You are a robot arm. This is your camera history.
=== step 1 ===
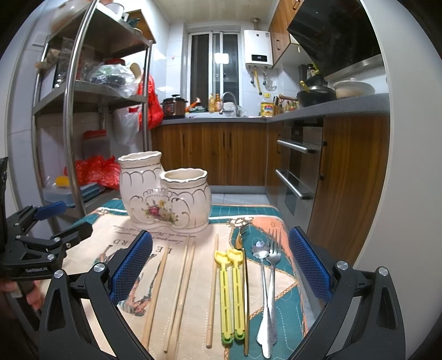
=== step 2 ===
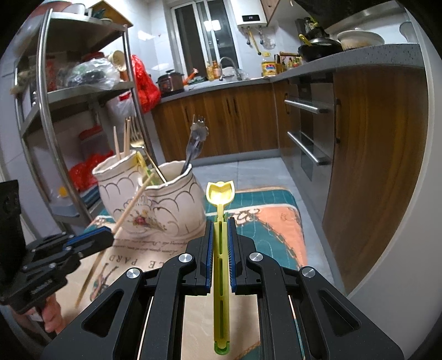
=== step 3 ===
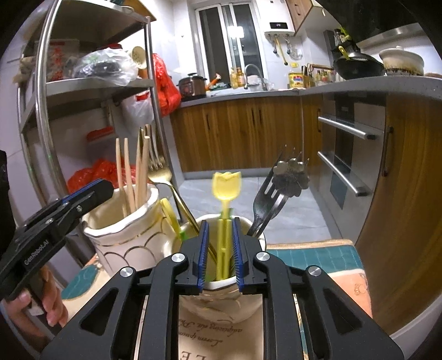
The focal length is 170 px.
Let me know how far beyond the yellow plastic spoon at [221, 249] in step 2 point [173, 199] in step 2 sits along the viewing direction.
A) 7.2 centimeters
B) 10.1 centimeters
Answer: B)
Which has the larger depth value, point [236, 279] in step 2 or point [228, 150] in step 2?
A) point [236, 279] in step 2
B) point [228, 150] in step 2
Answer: B)
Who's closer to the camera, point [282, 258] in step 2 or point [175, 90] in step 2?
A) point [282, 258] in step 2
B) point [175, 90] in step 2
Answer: A)
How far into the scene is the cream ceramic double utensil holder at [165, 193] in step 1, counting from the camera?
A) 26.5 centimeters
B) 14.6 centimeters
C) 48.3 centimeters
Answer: A)
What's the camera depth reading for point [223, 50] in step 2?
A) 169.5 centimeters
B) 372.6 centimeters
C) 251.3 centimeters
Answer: A)
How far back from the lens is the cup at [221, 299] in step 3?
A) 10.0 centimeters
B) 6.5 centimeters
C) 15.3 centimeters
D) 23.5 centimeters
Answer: A)
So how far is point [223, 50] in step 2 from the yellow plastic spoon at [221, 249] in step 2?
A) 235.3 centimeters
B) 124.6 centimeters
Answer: A)
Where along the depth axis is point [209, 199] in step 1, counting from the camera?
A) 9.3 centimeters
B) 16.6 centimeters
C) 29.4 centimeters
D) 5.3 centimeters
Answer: C)
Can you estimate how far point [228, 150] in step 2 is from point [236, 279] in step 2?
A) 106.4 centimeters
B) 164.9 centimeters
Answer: B)
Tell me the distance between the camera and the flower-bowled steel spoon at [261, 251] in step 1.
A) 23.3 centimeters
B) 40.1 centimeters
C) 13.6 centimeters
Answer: A)
